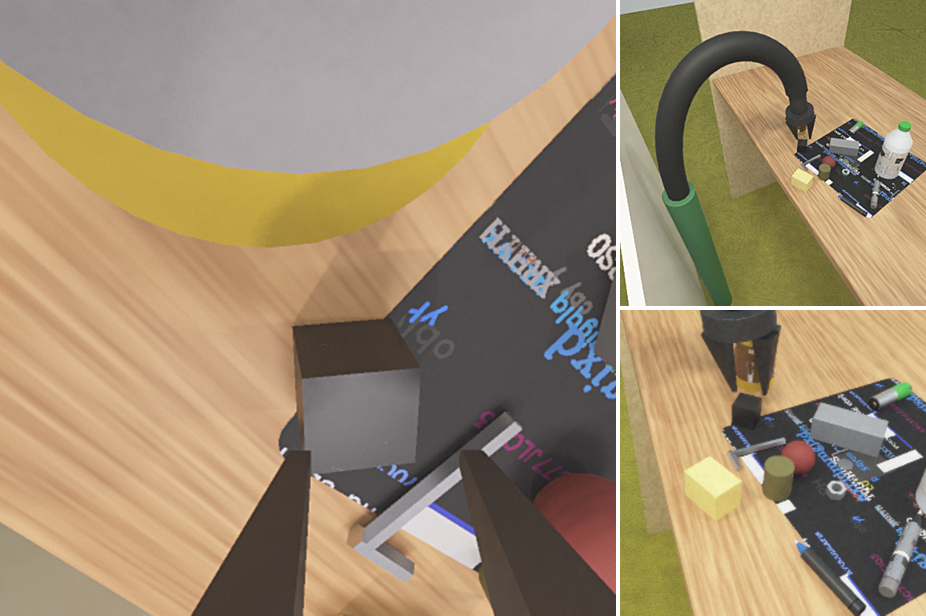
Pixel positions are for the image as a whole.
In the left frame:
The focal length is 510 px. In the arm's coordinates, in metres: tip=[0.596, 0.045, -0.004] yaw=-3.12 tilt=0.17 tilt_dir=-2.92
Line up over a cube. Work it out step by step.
Cube: at (356, 394)
Spot straight below the gripper: (372, 421)
Error right in the picture ≈ -0.005 m
Error up in the picture ≈ 0.008 m
Picture right, in the arm's axes = (cos(yaw), sin(yaw)) = (cos(-3.12), sin(-3.12)) = (-1.000, -0.022)
Picture up, in the arm's axes = (-sin(yaw), cos(yaw)) = (0.022, -1.000)
Move = error right * picture right + error up * picture up = -0.005 * (-1.000, -0.022) + 0.008 * (0.022, -1.000) = (0.005, -0.008) m
Target = tip + move = (0.596, 0.045) + (0.005, -0.008) = (0.601, 0.037) m
Length of the move = sqrt(0.005^2 + (-0.008)^2) = 0.009 m
Lined up before moving (within 0.02 m)? 0.009 < 0.02, so yes
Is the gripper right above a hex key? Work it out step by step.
Hex key: at (422, 495)
Spot straight below the gripper: (372, 421)
Error right in the picture ≈ 0.024 m
Error up in the picture ≈ -0.052 m
Picture right, in the arm's axes = (cos(yaw), sin(yaw)) = (cos(-3.12), sin(-3.12)) = (-1.000, -0.022)
Picture up, in the arm's axes = (-sin(yaw), cos(yaw)) = (0.022, -1.000)
Move = error right * picture right + error up * picture up = 0.024 * (-1.000, -0.022) + (-0.052) * (0.022, -1.000) = (-0.025, 0.051) m
Target = tip + move = (0.596, 0.045) + (-0.025, 0.051) = (0.571, 0.096) m
Length of the move = sqrt((-0.025)^2 + 0.051^2) = 0.057 m
Lined up (within 0.02 m)? 0.057 >= 0.02, so no
